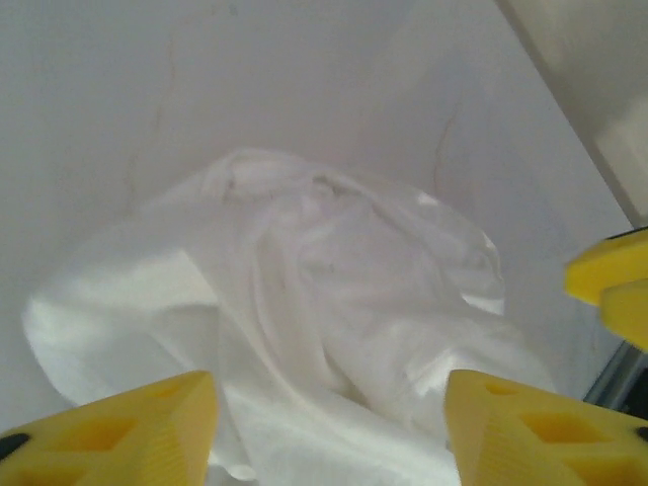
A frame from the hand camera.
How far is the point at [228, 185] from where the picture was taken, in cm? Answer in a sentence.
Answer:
Looking through the camera, the point at [228, 185] is about 28 cm away.
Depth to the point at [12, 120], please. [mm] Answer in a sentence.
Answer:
The estimated depth of the point at [12, 120] from the camera is 241 mm.
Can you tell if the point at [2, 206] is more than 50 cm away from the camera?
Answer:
no
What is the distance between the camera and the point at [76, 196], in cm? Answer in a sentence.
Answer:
Seen from the camera, the point at [76, 196] lies at a depth of 24 cm.
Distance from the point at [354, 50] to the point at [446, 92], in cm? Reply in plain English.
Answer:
Straight-line distance, the point at [446, 92] to the point at [354, 50]: 12 cm.
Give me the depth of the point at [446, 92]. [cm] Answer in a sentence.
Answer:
The distance from the camera to the point at [446, 92] is 44 cm.
